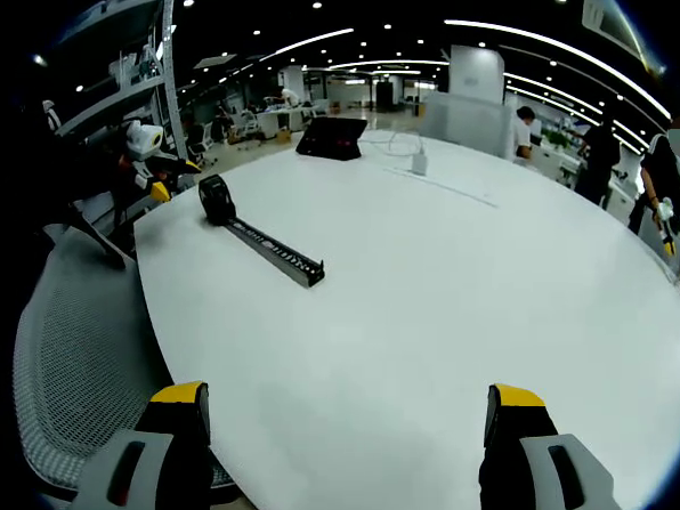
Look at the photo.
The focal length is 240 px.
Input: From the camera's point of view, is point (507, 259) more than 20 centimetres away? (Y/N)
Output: Y.
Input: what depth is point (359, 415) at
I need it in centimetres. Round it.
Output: Approximately 16 centimetres.
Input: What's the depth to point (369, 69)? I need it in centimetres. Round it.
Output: Approximately 470 centimetres.
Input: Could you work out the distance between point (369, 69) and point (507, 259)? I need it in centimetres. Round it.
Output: Approximately 644 centimetres.
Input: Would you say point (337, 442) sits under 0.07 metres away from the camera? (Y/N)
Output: N.
